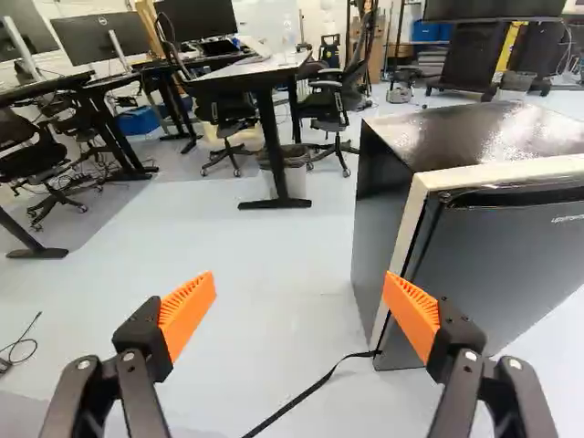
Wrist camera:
> which of the fridge located at (x=497, y=265) and point (x=358, y=66) does the camera see from farther away
Point (x=358, y=66)
> In this picture, how far from the camera is point (x=425, y=278)?
16.8 inches
> Estimate how far from the lens the black strap located at (x=306, y=395) is.
31.3 inches
> Guess how far point (x=503, y=136) is from the lens.
16.9 inches
> The fridge located at (x=497, y=265) is how far from the black strap located at (x=306, y=395)?
29.9 inches
> What's the distance from my viewpoint to point (x=241, y=215)?
64.1 inches
> Which one is less deep in the scene, point (x=307, y=285) or point (x=148, y=316)?
Point (x=148, y=316)
> I'd like the distance from the camera to point (x=526, y=46).
110.1 inches
